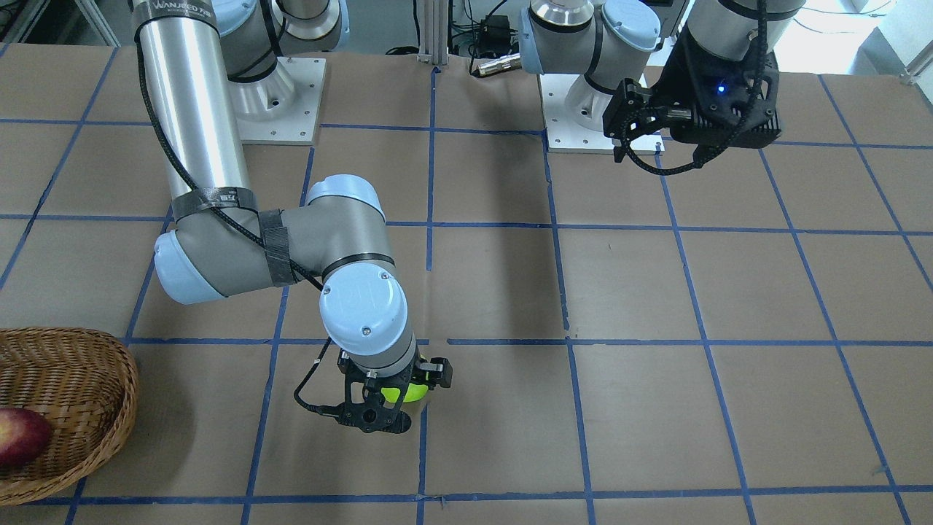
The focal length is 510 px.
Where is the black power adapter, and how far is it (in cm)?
(496, 29), 222.9 cm
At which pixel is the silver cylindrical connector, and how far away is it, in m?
(504, 63), 1.173 m
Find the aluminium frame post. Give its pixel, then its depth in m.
(433, 14), 1.089 m
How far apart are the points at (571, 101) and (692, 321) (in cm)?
52.8
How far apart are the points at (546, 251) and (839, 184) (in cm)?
66.4
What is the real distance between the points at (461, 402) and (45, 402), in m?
0.62
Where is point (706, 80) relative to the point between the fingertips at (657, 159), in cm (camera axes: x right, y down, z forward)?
-1.9, -3.1, -16.3
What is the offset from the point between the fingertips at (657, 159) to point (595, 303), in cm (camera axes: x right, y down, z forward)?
0.9, 18.9, 31.8
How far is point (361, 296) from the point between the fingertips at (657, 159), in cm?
37.0
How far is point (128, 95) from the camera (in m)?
1.10
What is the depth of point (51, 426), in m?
0.74
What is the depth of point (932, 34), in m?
2.21
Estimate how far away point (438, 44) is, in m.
1.15
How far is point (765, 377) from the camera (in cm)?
85.3
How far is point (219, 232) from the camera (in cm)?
49.0
